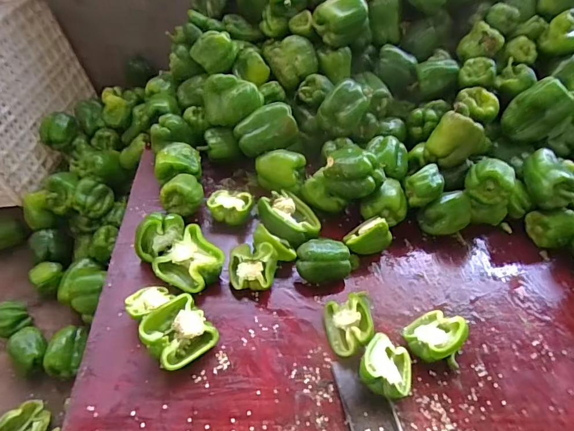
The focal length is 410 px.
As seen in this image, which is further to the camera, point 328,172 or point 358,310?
point 328,172

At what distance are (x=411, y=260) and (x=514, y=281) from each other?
0.585ft

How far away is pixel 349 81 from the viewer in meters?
0.79

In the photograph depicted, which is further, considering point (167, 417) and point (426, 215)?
point (426, 215)

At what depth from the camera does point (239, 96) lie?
0.77 metres

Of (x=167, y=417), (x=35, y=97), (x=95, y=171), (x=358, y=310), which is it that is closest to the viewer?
(x=167, y=417)

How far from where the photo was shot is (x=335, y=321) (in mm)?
601

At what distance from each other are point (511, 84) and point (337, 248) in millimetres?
551

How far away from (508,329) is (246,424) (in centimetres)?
43.2

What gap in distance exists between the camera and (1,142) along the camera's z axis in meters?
0.95

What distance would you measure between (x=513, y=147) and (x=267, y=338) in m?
0.65

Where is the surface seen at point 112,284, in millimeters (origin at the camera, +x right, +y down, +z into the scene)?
(-264, 105, 627)

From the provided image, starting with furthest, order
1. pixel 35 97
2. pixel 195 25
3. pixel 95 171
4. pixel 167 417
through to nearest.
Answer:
1. pixel 35 97
2. pixel 95 171
3. pixel 195 25
4. pixel 167 417

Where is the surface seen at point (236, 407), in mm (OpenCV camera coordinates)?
(-63, 240, 518)

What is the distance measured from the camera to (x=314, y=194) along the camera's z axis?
29.75 inches

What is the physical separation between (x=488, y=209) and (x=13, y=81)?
1.09m

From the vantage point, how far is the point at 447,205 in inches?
29.29

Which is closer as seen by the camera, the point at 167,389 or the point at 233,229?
the point at 167,389

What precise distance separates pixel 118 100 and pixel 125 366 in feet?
2.41

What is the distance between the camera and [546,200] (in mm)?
735

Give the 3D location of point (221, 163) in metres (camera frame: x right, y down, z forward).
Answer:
(-0.134, -0.106, 0.850)

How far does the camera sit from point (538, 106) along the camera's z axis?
78.9 cm

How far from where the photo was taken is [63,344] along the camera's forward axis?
2.567 ft
